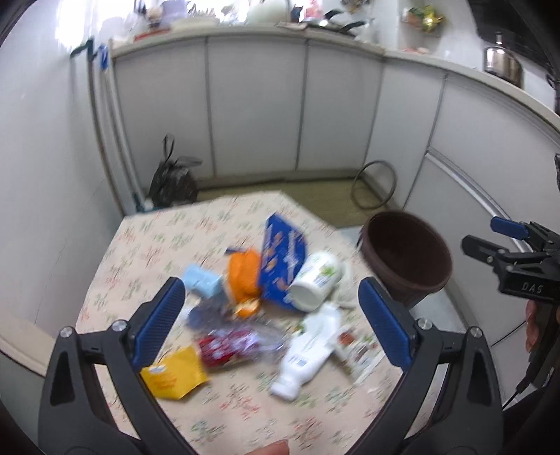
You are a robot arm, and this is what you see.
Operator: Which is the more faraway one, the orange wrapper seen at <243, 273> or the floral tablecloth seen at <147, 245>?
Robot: The floral tablecloth is the farther one.
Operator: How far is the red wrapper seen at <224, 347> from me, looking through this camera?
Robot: About 0.241 m from the camera.
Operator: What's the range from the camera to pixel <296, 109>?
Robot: Pixel <296, 109> sits about 0.832 m away.
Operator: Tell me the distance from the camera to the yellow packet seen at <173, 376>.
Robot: Close to 0.209 m.
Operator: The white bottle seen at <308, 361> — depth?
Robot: Around 0.239 m.
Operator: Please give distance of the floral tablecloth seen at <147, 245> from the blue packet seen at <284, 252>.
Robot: Straight line: 0.300 m.
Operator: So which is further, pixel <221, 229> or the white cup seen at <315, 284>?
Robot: Pixel <221, 229> is further away.
